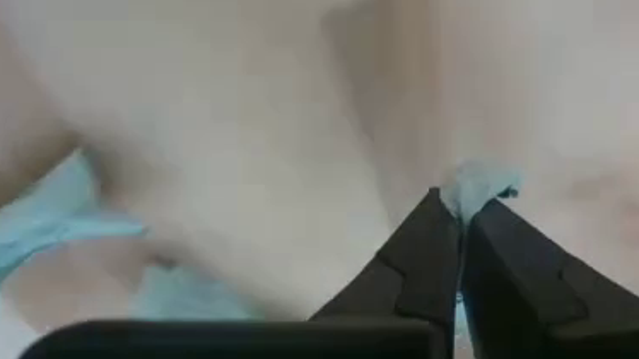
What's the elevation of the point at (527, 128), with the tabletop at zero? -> 0.0 centimetres.
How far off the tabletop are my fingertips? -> 2.9 centimetres.
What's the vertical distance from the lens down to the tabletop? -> 10.1 centimetres.
